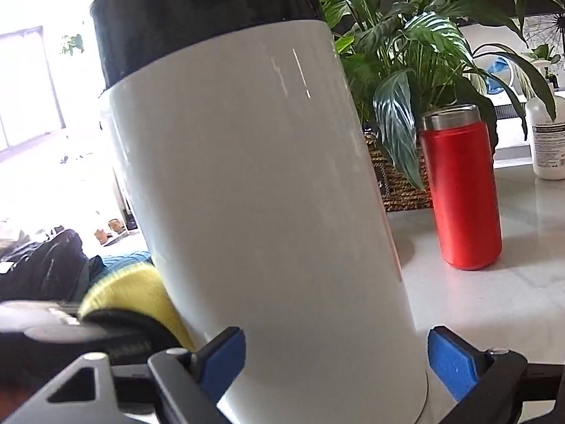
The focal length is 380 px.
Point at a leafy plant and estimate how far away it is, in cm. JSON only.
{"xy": [397, 81], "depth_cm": 35.6}
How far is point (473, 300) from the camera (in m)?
0.336
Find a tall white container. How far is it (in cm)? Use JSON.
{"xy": [243, 157], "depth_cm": 12.6}
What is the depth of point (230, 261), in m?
0.138
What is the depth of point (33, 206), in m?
2.855
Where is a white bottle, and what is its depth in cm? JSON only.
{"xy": [550, 136], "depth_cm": 49.5}
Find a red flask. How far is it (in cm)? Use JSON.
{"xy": [454, 136], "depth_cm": 32.4}
